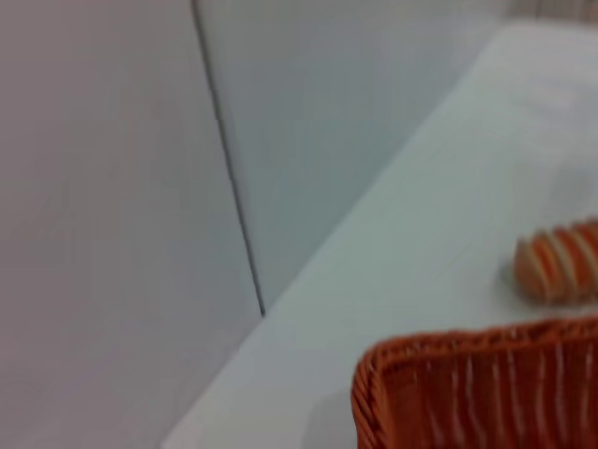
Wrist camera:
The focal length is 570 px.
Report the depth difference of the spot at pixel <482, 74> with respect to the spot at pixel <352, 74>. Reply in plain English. It's 32.5 cm deeper.
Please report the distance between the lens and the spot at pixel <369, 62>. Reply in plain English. Depth: 53.1 cm.
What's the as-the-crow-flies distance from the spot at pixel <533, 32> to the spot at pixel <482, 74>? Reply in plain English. I get 18.6 cm.
